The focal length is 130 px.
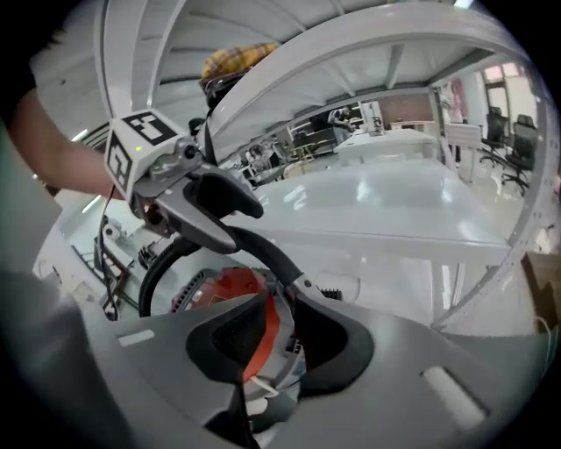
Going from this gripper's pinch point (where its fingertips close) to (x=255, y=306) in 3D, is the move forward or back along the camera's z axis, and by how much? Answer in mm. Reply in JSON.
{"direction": "back", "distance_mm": 21}

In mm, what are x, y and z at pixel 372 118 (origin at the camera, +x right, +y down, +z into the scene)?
(703, -834, 717)

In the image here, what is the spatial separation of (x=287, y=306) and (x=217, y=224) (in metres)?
0.147

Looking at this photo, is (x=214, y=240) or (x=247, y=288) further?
(x=247, y=288)

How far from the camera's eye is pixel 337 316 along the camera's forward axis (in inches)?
2.46

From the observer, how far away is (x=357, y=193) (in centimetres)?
41.3

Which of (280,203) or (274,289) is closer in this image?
(274,289)

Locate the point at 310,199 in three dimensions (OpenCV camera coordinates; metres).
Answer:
(0.120, -0.114, 0.524)

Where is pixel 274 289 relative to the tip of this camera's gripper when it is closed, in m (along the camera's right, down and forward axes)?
(-0.003, 0.044, 0.088)

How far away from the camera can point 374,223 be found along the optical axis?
278 mm

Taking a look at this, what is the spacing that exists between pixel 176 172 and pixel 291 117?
78.2 centimetres

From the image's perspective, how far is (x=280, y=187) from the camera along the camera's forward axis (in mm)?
855

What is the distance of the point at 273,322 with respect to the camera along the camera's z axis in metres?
0.177

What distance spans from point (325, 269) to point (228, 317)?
11.01 inches

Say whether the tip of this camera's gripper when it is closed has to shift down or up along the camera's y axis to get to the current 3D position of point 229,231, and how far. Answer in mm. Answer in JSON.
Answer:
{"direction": "up", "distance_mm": 49}

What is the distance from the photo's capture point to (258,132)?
72.2cm

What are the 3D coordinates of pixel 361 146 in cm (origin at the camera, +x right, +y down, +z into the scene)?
(46.7, -46.9, 62.8)

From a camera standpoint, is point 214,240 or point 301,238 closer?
point 214,240

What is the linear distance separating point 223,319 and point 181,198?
0.116m

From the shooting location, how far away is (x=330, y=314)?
0.065 meters

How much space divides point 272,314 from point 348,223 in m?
0.276

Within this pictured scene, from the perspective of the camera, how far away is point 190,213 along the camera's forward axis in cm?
11.0

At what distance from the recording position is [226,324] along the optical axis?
0.199ft

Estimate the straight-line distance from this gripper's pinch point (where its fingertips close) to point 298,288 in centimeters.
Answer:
6.1

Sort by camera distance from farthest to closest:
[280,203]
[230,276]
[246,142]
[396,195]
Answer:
[246,142], [280,203], [396,195], [230,276]

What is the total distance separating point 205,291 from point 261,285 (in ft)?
0.334

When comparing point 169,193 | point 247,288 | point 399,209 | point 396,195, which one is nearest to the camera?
point 169,193
